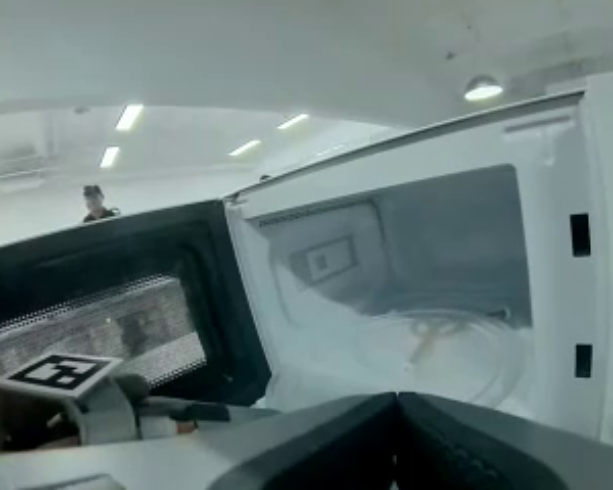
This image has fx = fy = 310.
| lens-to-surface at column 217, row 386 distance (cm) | 34.6 |
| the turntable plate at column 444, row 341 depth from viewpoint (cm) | 31.1 |
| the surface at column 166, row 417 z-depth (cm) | 17.7 |
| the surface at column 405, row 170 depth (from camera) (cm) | 19.9 |
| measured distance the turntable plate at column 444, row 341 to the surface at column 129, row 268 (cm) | 34.1 |
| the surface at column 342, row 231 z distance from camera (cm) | 50.4 |
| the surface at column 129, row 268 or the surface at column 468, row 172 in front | surface at column 468, row 172 |
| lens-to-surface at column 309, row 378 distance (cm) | 33.1 |
